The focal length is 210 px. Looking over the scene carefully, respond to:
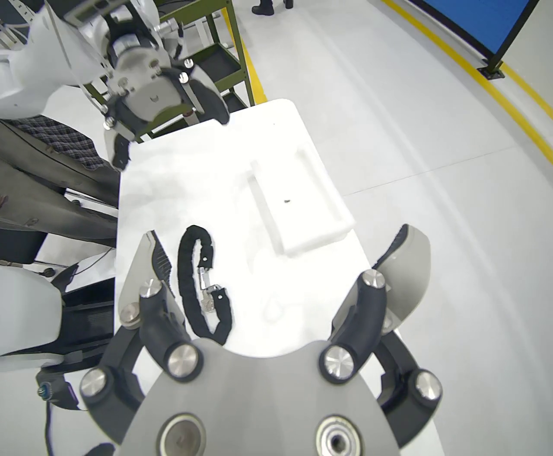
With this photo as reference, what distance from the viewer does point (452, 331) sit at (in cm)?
85.7

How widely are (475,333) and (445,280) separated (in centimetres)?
25.2

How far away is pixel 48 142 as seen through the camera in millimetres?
660

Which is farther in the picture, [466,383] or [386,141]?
[386,141]

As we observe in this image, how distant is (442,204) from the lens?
106.0 centimetres

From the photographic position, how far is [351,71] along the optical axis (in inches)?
59.89

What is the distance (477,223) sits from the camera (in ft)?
3.279

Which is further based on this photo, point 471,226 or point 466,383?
point 471,226

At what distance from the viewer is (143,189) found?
604 millimetres

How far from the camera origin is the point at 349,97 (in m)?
1.424

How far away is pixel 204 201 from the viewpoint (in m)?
0.555

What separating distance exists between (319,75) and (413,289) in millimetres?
1908

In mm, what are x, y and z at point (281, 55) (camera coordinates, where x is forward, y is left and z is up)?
(1716, -104, 1442)

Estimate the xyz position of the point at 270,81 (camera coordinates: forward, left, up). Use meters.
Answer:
(1.604, -0.011, 1.121)

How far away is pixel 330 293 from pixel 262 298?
0.143m

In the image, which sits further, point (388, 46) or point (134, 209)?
point (388, 46)

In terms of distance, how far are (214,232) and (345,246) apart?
31.3 cm

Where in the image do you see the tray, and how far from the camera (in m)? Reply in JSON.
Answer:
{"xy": [303, 207], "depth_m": 0.493}
